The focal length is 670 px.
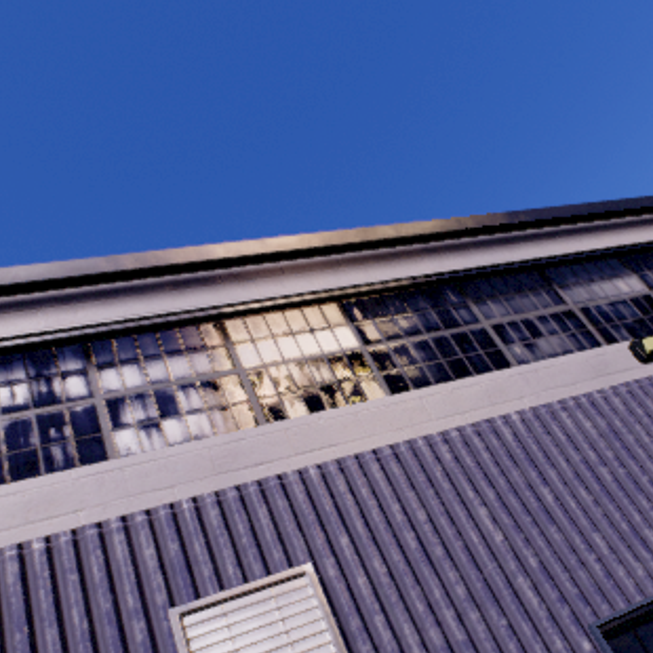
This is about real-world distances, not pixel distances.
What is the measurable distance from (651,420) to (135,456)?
4.72 meters

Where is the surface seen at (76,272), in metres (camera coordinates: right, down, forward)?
(-2.25, -0.46, 6.55)

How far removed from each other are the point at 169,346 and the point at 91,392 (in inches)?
32.2

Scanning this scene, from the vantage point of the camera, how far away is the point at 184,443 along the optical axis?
545 cm

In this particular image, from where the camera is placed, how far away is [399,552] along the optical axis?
4923mm

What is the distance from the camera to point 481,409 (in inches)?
239

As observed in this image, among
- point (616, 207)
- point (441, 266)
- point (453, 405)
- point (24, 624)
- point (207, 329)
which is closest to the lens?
point (24, 624)

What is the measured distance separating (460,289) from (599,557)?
134 inches

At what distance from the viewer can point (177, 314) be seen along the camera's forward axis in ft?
21.5

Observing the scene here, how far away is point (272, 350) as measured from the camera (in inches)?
256

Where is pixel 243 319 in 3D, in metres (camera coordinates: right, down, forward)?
(-0.78, -0.04, 6.77)

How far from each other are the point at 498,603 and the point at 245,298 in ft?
12.2

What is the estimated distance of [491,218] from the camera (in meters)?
8.14

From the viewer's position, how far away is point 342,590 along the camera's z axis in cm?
466

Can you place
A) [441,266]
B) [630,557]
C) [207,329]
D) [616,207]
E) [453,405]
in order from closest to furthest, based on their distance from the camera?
[630,557] < [453,405] < [207,329] < [441,266] < [616,207]

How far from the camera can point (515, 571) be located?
490cm

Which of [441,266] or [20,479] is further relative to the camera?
[441,266]

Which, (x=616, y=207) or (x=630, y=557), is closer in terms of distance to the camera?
(x=630, y=557)

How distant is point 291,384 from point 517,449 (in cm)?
212

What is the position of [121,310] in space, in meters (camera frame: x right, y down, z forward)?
(-1.84, -0.11, 6.44)

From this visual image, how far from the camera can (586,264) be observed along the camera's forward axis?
8.22 meters

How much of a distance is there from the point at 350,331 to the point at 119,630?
3.51m

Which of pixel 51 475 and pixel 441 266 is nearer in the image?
pixel 51 475
